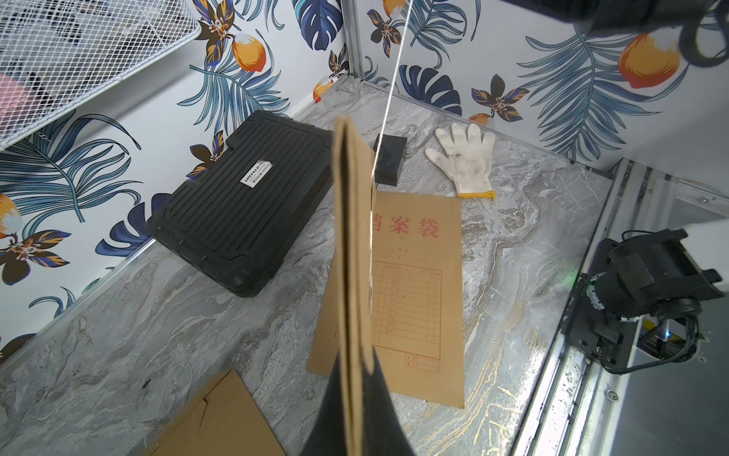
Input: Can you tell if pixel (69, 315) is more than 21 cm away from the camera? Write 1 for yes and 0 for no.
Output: 1
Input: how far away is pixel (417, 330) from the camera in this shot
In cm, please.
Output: 41.5 cm
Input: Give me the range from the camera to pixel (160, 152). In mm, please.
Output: 536 mm
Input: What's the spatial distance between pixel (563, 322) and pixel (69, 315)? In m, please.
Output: 0.883 m
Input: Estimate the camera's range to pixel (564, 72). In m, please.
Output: 0.503 m
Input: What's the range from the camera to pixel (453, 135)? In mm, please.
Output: 622 mm
